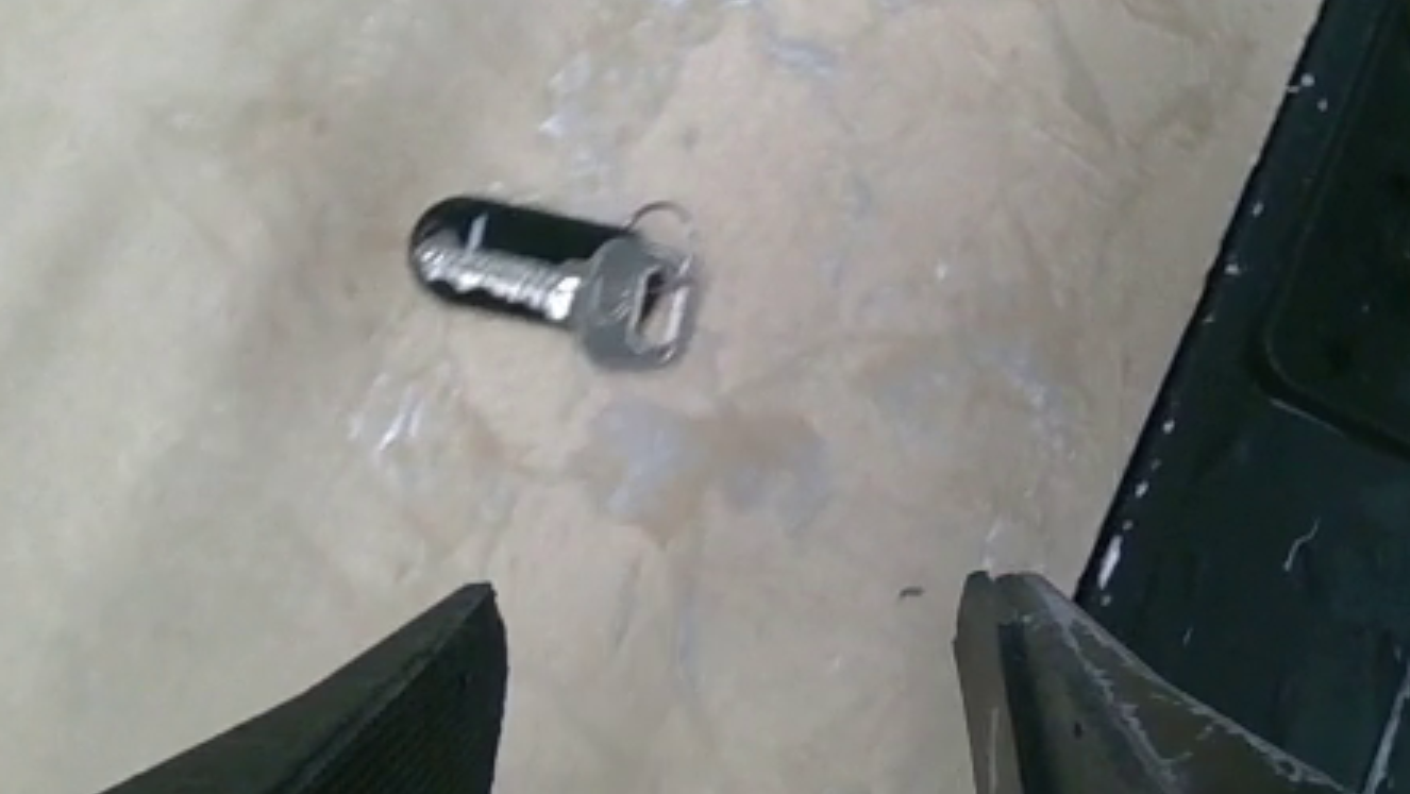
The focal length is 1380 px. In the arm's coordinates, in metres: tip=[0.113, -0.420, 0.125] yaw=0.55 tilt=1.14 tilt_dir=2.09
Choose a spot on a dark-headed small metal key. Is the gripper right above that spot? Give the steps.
Dark-headed small metal key: pixel (585, 279)
Spot straight below the gripper: (739, 680)
Error right in the image ≈ -0.031 m
Error up in the image ≈ 0.075 m
Image right, in the arm's axes = (cos(yaw), sin(yaw)) = (cos(0.55), sin(0.55)) = (0.853, 0.523)
Image up, in the arm's axes = (-sin(yaw), cos(yaw)) = (-0.523, 0.853)
Move = error right × image right + error up × image up = -0.031 × (0.853, 0.523) + 0.075 × (-0.523, 0.853) = (-0.066, 0.048) m
Target = tip + move = (0.113, -0.420) + (-0.066, 0.048) = (0.047, -0.372) m
Distance to move = √((-0.066)² + 0.048²) = 0.082 m
Lined up (within 0.02 m)? 0.082 ≥ 0.02, so no
